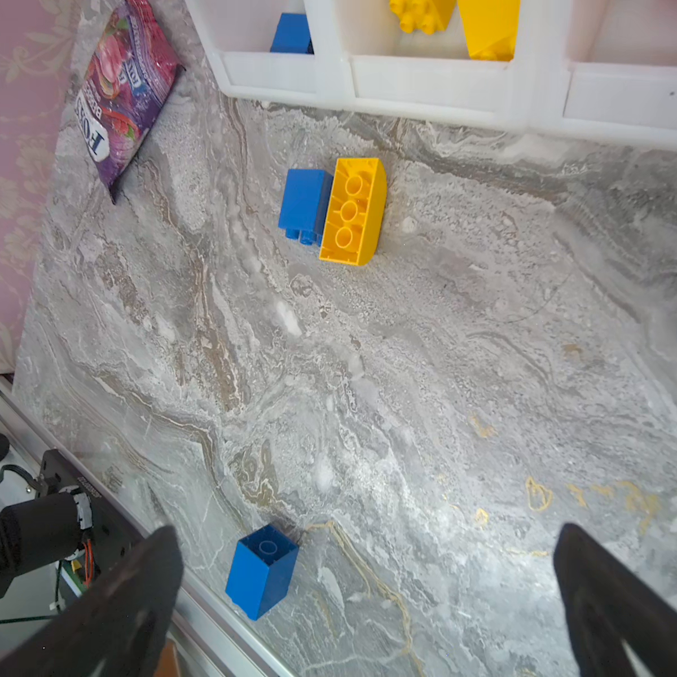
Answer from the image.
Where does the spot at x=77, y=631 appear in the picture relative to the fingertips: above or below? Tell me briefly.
In the picture, the spot at x=77, y=631 is below the fingertips.

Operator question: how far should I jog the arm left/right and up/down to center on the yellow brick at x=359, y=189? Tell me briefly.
The offset is 4 mm to the left and 54 mm up.

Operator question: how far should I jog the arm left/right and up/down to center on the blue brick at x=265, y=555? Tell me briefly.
The offset is 69 mm to the left and 162 mm down.

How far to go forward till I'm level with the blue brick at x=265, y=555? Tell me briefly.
About 110 mm along the axis.

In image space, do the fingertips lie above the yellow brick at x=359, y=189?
No.

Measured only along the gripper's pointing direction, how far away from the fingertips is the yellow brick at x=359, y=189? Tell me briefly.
It's 206 mm.

